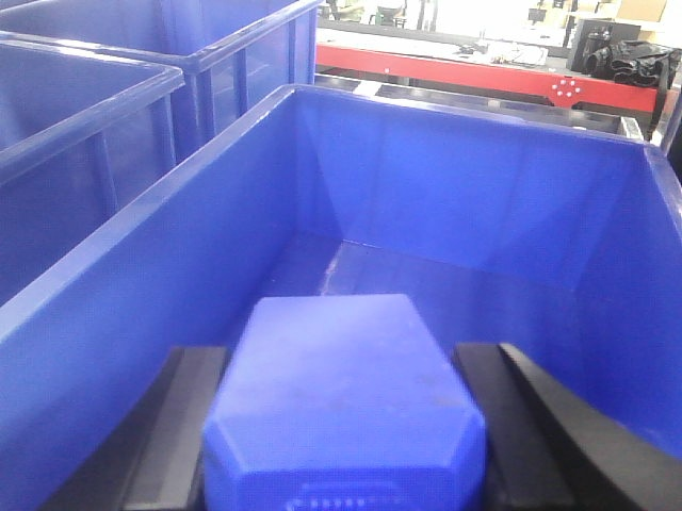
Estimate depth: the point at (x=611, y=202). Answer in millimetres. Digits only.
496
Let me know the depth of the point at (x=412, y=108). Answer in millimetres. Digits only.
512
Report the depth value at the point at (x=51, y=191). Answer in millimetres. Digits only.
423
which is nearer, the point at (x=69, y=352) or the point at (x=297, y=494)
point at (x=297, y=494)
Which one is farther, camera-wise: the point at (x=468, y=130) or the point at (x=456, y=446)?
point at (x=468, y=130)
